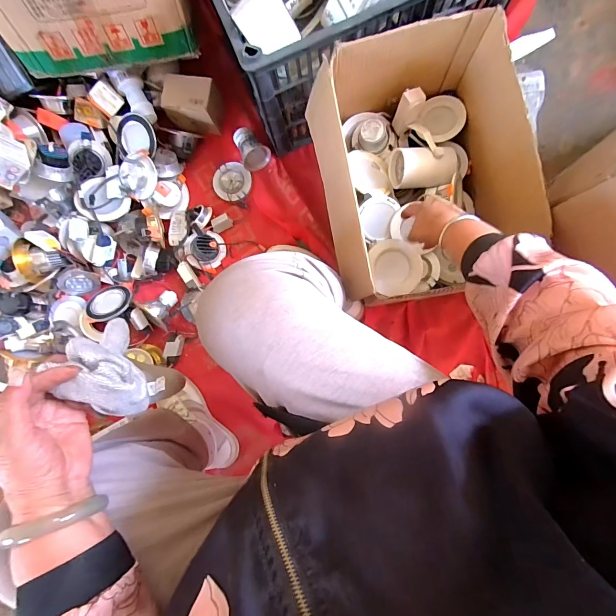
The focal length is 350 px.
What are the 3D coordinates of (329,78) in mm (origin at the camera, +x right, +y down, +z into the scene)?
(32, -340, 513)

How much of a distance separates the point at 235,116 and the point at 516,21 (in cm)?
63.3

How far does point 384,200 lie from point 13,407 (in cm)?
60.0

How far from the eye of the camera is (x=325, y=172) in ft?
2.028

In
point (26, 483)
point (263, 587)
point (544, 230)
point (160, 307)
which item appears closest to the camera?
point (263, 587)

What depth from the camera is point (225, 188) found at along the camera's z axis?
2.575ft

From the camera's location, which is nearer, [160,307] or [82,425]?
[82,425]

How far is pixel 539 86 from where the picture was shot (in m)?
0.760

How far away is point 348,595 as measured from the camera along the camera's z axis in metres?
0.174

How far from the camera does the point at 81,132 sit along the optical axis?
734 millimetres

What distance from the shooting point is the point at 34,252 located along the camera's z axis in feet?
2.432

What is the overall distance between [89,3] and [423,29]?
1.767 feet

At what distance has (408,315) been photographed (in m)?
0.738

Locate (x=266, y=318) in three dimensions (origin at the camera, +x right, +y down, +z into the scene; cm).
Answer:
(-3.6, 0.9, 30.5)

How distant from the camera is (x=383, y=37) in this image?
1.723 ft

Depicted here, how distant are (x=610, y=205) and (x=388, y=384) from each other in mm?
342

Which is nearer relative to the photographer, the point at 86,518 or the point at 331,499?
the point at 331,499

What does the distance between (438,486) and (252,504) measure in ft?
0.385

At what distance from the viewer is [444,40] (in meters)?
0.549

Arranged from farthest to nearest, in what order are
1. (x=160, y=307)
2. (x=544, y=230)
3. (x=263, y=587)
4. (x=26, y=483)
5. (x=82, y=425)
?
(x=160, y=307), (x=544, y=230), (x=82, y=425), (x=26, y=483), (x=263, y=587)

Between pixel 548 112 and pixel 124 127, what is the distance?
91.2 cm

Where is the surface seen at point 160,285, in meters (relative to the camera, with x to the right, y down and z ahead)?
(-0.338, -0.052, 0.794)
